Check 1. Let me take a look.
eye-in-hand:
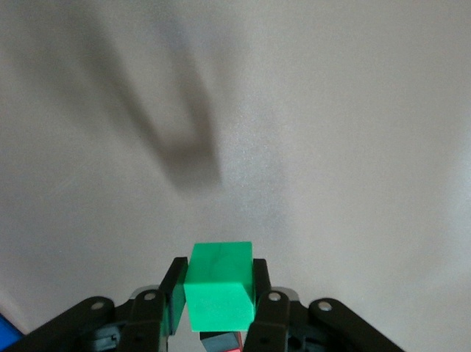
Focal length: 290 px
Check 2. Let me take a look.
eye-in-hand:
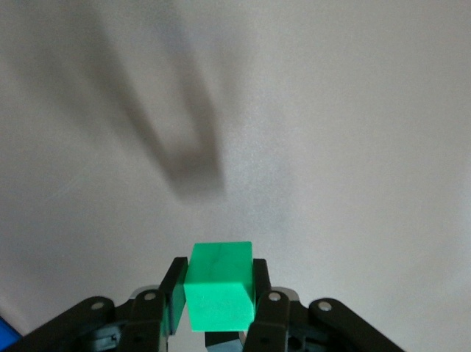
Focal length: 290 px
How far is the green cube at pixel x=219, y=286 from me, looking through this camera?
13.0 centimetres
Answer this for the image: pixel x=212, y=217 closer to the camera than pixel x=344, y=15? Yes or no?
No
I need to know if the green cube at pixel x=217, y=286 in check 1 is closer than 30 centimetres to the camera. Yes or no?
Yes
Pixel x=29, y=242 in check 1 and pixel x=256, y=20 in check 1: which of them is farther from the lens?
Pixel x=29, y=242 in check 1
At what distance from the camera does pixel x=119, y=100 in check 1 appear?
18.7 centimetres
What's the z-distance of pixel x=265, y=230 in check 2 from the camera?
25.3 centimetres
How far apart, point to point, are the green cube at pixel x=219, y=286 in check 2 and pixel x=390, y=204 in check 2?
19.0 centimetres
